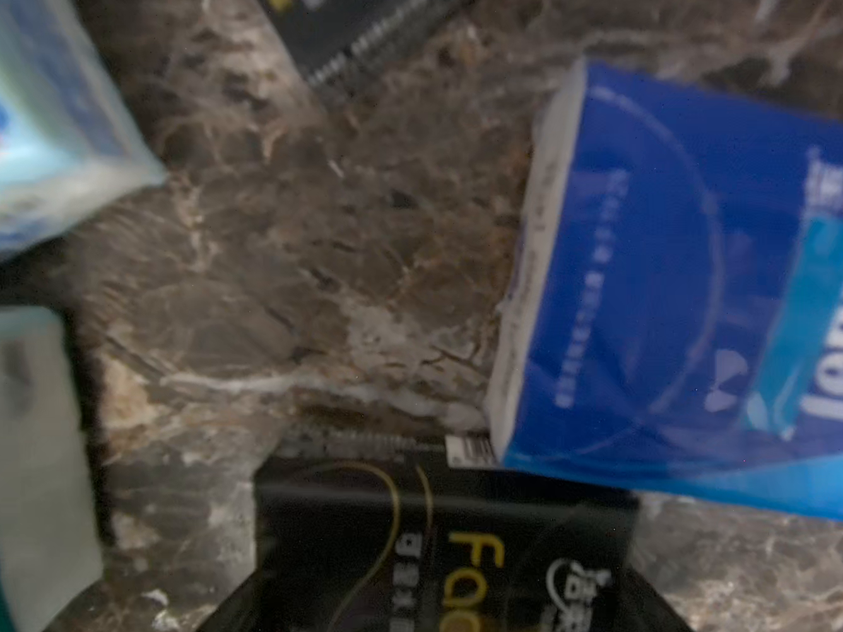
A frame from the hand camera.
In this wrist-cam shot, is the blue pack @ (774, 328) on the left or the right side of the fingers? right
Distance of the blue pack @ (774, 328) from the lens? Use cm. Number only. 5.8
